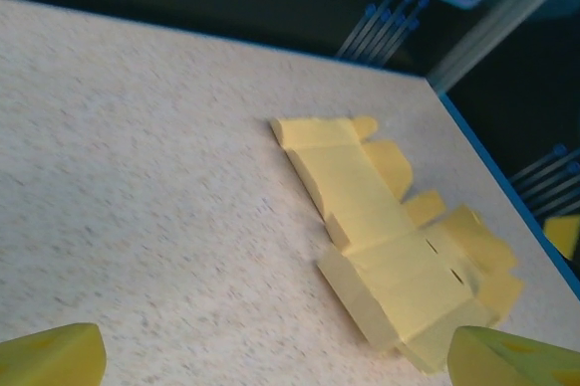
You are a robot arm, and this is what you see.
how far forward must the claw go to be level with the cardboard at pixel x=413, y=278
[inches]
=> Roughly 11.3 inches.
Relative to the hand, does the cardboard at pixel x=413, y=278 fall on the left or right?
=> Right.
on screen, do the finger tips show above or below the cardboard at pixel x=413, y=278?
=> Below.
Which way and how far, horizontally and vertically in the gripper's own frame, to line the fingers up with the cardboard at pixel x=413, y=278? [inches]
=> Right: 6.1 inches, down: 8.0 inches.
